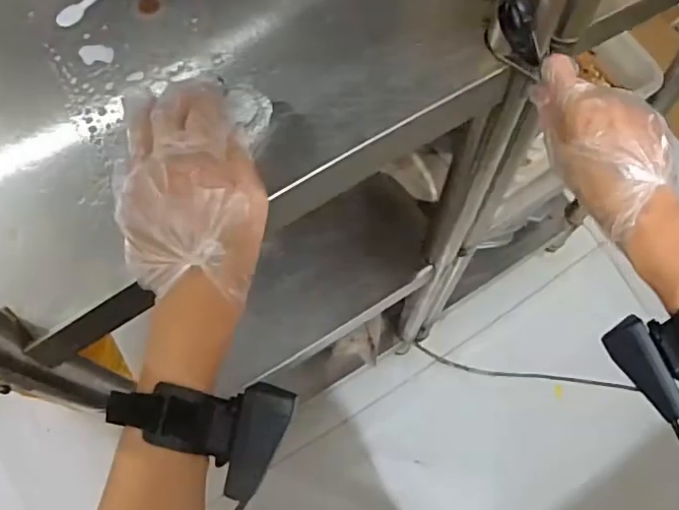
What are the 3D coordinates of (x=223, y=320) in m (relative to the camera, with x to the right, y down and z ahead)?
(-0.068, 0.038, 0.360)

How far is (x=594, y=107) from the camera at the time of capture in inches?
14.30

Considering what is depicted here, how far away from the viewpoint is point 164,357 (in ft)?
1.119

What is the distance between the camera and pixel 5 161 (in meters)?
0.417

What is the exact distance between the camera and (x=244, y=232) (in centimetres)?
36.2

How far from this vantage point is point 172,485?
1.041 feet

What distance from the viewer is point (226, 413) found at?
34.7 cm

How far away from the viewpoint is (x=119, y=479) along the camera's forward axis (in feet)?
1.037

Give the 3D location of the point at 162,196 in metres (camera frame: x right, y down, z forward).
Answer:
(-0.100, -0.034, 0.344)

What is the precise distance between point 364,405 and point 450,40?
1.005 meters

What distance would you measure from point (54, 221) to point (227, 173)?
14.1 centimetres

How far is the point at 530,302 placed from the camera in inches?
57.78

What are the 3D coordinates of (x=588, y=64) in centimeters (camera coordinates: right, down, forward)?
(39.8, -30.5, 90.7)

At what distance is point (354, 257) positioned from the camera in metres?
0.887
